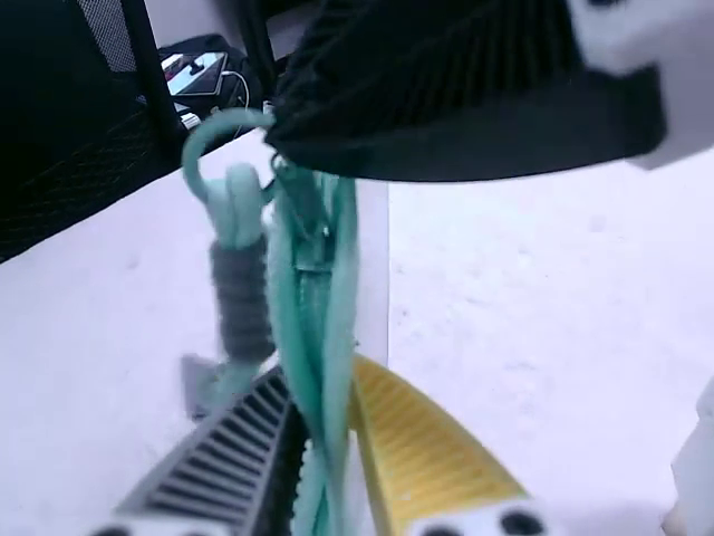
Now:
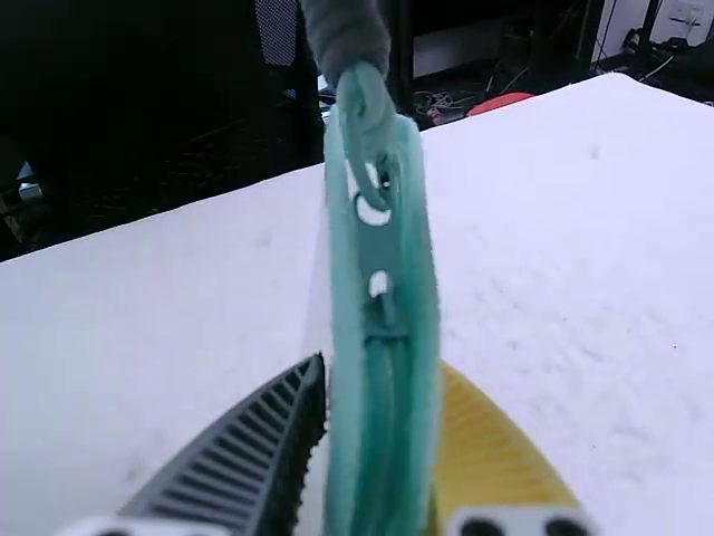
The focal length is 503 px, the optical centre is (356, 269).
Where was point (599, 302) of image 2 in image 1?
[475, 252]
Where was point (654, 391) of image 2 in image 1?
[535, 325]
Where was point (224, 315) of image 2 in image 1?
[101, 352]
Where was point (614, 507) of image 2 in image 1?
[517, 443]
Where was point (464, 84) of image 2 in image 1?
hidden
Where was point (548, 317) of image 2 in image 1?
[431, 278]
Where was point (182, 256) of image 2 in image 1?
[43, 298]
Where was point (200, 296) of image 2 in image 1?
[70, 338]
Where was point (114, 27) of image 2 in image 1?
out of view
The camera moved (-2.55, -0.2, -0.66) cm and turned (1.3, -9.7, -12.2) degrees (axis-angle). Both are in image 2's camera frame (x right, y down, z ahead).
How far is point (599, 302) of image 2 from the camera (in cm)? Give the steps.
Same point in image 1: (475, 252)
Lens distortion: small
With the camera's turn undone = (475, 252) rotated by (-1.3, 9.7, 12.2) degrees = (569, 299)
Disparity in x = 569 - 599 = -30 px
Pixels from centre = 569 - 356 = 213 px
Depth = (focal length · move right - pixels from centre · move ahead) / disparity = (503 · (-2.55) - 213 · (-0.66)) / (-30) = (-1282.65 - (-140.58)) / (-30) = -1142.07 / (-30) = 38.1 cm
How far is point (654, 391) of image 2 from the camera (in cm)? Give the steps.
Same point in image 1: (535, 325)
Lens distortion: small
With the camera's turn undone = (535, 325) rotated by (-1.3, 9.7, 12.2) degrees = (619, 390)
Disparity in x = 619 - 654 = -35 px
Pixels from centre = 619 - 356 = 263 px
Depth = (focal length · move right - pixels from centre · move ahead) / disparity = (503 · (-2.55) - 263 · (-0.66)) / (-35) = (-1282.65 - (-173.58)) / (-35) = -1109.07 / (-35) = 31.7 cm
